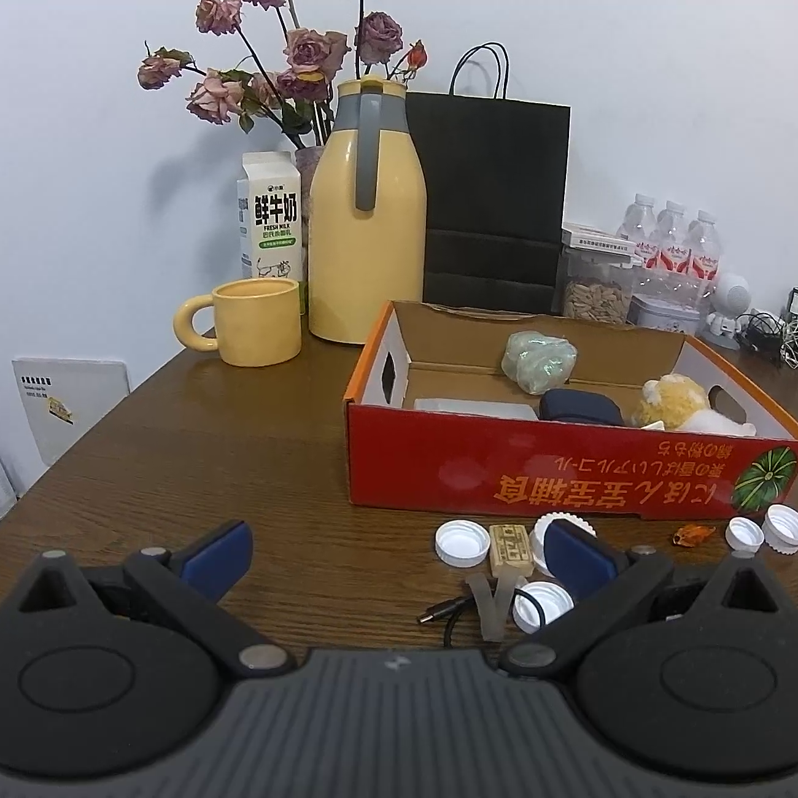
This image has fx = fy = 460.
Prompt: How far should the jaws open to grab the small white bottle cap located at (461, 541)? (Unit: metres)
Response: I'd say 0.030 metres.

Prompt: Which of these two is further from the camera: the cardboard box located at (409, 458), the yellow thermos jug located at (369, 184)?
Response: The yellow thermos jug sits farther back.

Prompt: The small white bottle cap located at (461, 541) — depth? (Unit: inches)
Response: About 9.6 inches.

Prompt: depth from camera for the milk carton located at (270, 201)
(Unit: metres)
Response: Close to 0.536 metres.

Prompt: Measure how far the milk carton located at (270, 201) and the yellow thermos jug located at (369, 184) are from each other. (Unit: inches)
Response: Best guess: 7.3 inches.

